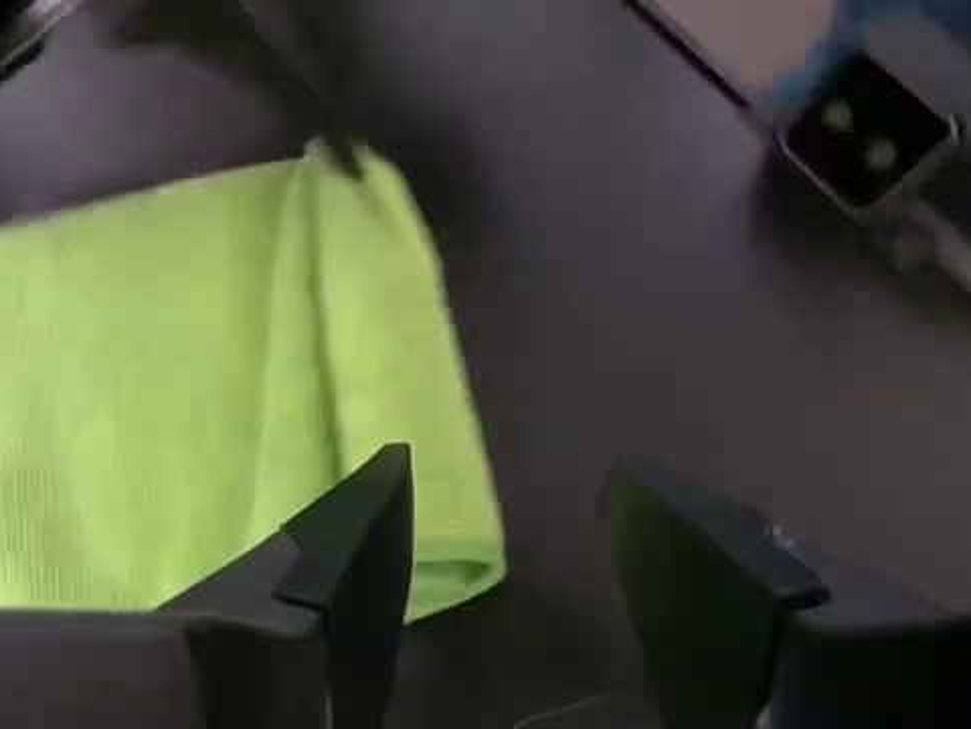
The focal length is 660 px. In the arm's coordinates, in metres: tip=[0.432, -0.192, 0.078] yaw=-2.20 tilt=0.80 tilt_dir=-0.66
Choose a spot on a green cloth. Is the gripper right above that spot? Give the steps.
Green cloth: pixel (106, 377)
Spot straight below the gripper: (486, 556)
Gap right in the picture ≈ -0.119 m
Gap up in the picture ≈ 0.058 m
Picture right, in the arm's axes = (cos(yaw), sin(yaw)) = (cos(-2.20), sin(-2.20)) = (-0.589, -0.808)
Picture up, in the arm's axes = (-sin(yaw), cos(yaw)) = (0.808, -0.589)
Move = gap right * picture right + gap up * picture up = -0.119 * (-0.589, -0.808) + 0.058 * (0.808, -0.589) = (0.117, 0.062) m
Goal = tip + move = (0.432, -0.192) + (0.117, 0.062) = (0.549, -0.130) m
Length of the move = sqrt(0.117^2 + 0.062^2) = 0.132 m
Lined up (within 0.02 m)? 0.132 >= 0.02, so no
